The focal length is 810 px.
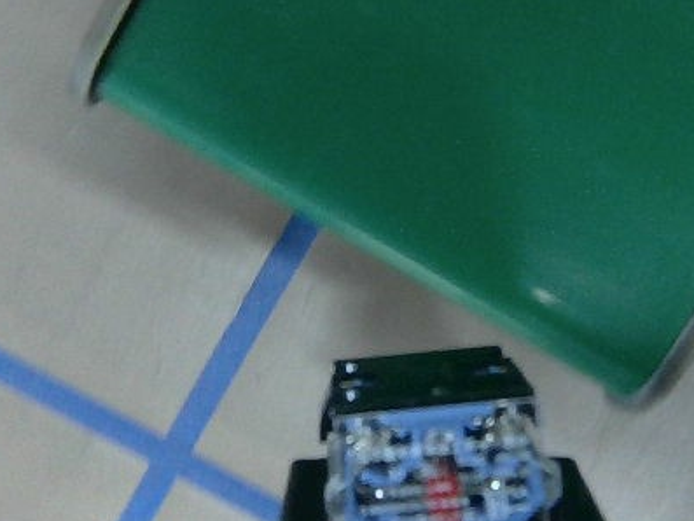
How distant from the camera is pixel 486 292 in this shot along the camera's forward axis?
19.3 centimetres

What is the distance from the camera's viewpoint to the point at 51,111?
252mm

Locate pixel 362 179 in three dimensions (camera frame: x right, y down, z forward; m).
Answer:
(0.004, -0.019, 0.187)

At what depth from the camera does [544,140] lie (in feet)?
0.61

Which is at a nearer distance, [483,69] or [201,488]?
[483,69]

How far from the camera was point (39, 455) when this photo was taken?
10.90 inches

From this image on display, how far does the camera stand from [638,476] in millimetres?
284

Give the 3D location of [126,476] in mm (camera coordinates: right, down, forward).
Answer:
(-73, 72, 279)

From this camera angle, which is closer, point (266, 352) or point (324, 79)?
point (324, 79)

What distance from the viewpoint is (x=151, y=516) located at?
0.926 feet

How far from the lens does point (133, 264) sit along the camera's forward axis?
26.3cm

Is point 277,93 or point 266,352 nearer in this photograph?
point 277,93

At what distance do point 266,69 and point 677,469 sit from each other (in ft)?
0.67

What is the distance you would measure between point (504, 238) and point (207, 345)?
0.12 m

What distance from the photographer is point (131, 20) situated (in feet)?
0.58

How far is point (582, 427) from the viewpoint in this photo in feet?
0.92

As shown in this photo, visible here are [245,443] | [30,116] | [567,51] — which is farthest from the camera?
[245,443]

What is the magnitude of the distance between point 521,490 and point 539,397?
14.6 cm

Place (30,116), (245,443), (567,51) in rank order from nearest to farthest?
(567,51)
(30,116)
(245,443)

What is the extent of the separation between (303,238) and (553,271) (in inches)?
3.74

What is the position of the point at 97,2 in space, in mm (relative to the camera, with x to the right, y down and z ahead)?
(-76, -79, 245)

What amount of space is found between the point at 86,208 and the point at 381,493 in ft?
0.53
